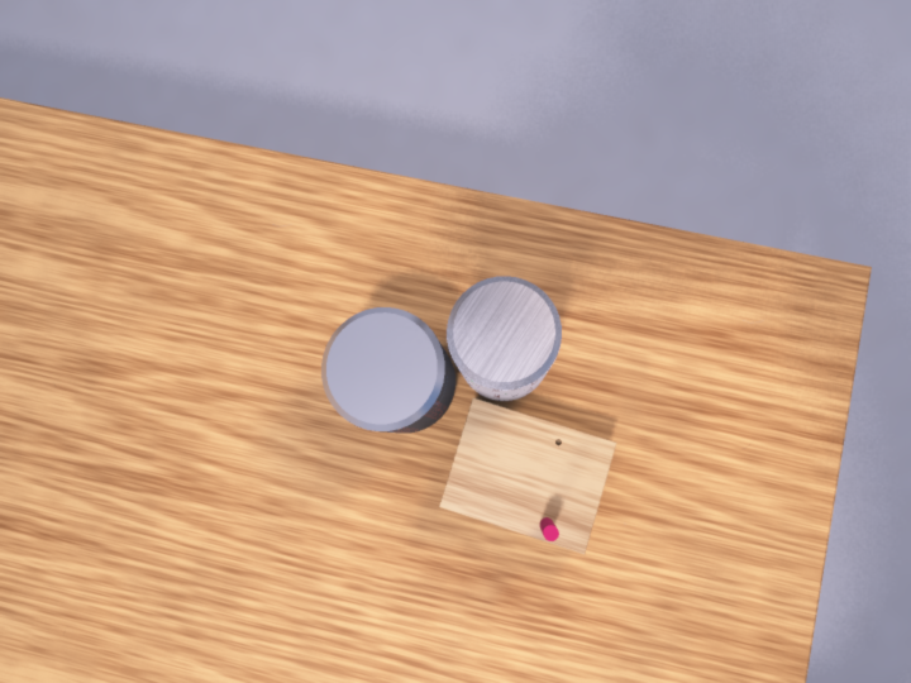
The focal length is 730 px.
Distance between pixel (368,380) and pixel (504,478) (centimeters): 12
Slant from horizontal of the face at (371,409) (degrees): 0
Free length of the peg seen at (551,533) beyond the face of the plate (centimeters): 4
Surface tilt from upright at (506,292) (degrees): 90
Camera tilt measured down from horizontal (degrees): 81
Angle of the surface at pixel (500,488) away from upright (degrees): 90
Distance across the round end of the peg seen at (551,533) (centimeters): 1
